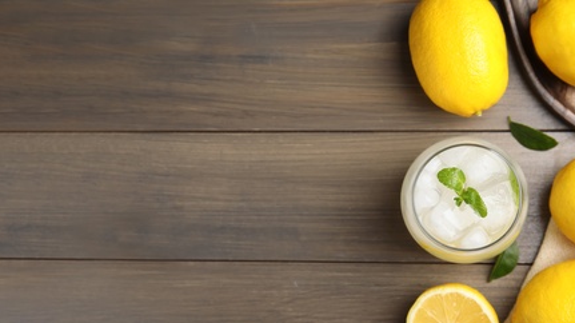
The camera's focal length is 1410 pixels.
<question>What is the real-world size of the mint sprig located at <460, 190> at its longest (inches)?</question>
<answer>It comes to about 1.5 in.</answer>
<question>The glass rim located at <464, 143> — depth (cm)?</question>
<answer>88.7 cm or so.</answer>
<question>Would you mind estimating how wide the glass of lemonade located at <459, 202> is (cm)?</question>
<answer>It's about 7.8 cm across.</answer>
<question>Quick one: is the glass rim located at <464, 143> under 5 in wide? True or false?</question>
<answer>true</answer>
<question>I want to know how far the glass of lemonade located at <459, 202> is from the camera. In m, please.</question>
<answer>Somewhere near 0.866 m.</answer>
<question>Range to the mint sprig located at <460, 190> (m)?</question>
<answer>Its depth is about 0.863 m.</answer>
